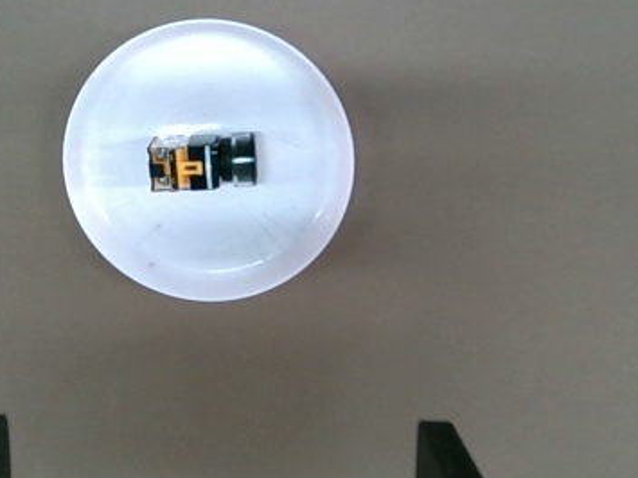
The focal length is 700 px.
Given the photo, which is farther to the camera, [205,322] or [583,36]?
[205,322]

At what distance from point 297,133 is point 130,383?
0.217 m

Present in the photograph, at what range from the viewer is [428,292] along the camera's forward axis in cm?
49.5

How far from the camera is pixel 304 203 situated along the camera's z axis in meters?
0.464

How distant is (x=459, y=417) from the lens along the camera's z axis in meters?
0.527

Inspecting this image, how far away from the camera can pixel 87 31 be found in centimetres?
41.7

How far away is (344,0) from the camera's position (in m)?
0.425

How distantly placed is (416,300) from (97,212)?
0.741ft

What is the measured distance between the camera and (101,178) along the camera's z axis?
0.446 meters

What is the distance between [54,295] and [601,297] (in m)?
0.381

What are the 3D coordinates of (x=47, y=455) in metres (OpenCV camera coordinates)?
(-0.202, 0.161, 0.514)

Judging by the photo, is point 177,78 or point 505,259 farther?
point 505,259

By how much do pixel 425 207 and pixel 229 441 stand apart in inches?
8.79

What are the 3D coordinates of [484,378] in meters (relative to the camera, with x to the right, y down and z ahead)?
(0.118, 0.099, 0.519)

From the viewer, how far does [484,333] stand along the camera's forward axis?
1.666 feet

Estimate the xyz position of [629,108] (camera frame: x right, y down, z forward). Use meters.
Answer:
(0.202, -0.086, 0.463)

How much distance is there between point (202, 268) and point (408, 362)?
163mm

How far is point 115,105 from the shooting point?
430mm

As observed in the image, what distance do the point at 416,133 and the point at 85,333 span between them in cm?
26.6

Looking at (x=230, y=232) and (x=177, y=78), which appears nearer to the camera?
(x=177, y=78)

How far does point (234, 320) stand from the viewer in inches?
19.32
